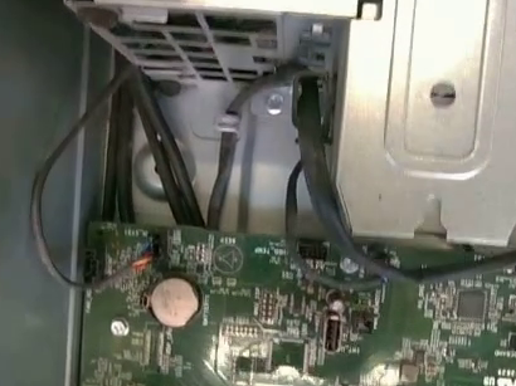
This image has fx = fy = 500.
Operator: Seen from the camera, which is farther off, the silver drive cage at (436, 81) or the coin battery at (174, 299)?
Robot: The coin battery.
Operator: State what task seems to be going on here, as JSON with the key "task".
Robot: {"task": "inspecting or working on the inside of an opened computer or similar electronic device"}
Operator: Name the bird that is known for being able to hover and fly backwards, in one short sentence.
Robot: The hummingbird can hover and fly backwards.
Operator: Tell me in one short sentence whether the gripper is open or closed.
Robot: No gripper is visible in the photo, so I can't tell whether it is open or closed.
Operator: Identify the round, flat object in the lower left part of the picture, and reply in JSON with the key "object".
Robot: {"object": "coin battery"}
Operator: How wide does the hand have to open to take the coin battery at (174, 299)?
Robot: 2.1 centimetres.
